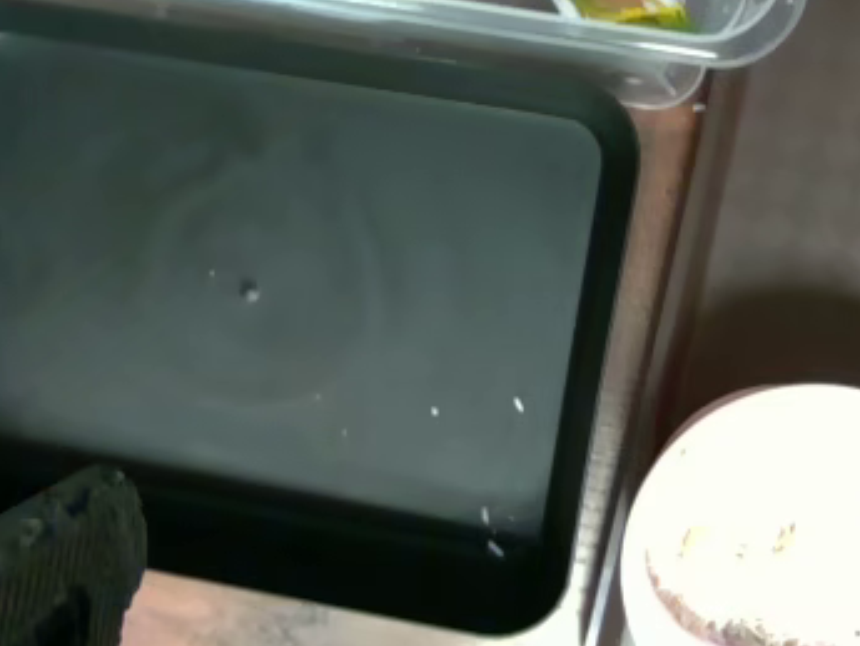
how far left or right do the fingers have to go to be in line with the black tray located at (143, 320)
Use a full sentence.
Measured sideways from the fingers, the position of the black tray located at (143, 320) is 0.139 m to the left.
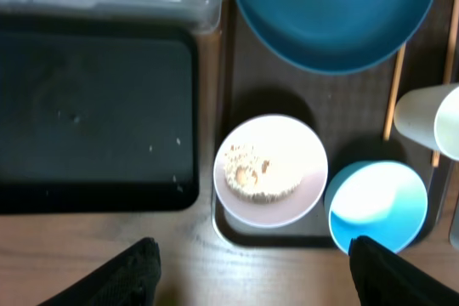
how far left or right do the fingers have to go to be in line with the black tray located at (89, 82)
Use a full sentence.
Measured sideways from the fingers, the position of the black tray located at (89, 82) is 0.170 m to the left.
